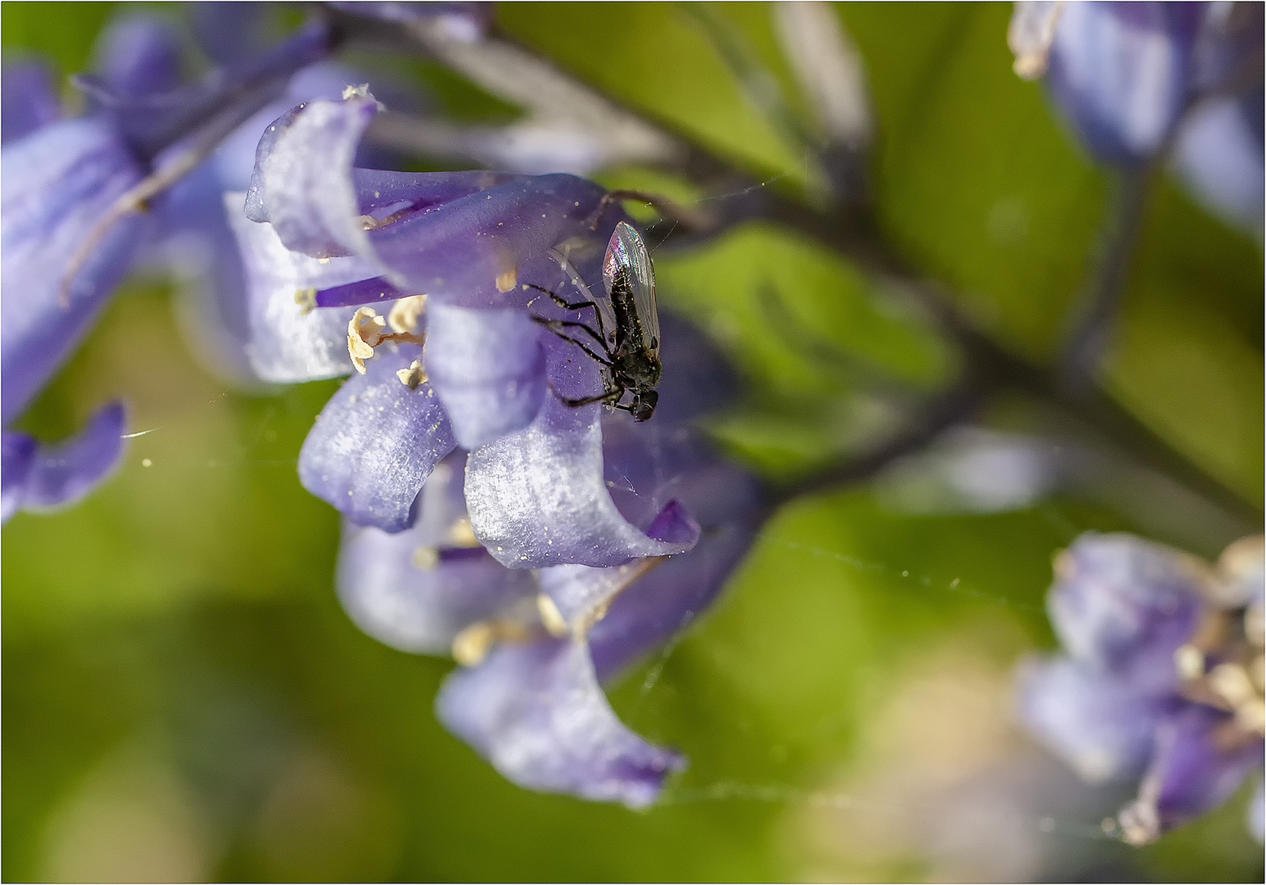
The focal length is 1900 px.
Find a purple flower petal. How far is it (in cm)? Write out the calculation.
Location: (427, 215)
Edge pixels: (257, 170), (607, 230)
Apparent span = √((607 - 257)² + (230 - 170)²) = 355 px
Actual span ≈ 1.3 cm
Depth = focal length · actual span / apparent span = 1900 · 1.3 / 355 = 7.0 cm
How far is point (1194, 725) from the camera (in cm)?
9.5
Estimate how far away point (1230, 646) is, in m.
0.096
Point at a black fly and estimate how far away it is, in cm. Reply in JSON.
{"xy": [621, 325], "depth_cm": 7.9}
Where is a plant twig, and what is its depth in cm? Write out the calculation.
Location: (1105, 283)
Edge pixels: (1075, 392), (1141, 166)
Apparent span = √((1141 - 1075)² + (392 - 166)²) = 235 px
Actual span ≈ 1.3 cm
Depth = focal length · actual span / apparent span = 1900 · 1.3 / 235 = 10.5 cm
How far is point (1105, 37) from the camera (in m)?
0.091
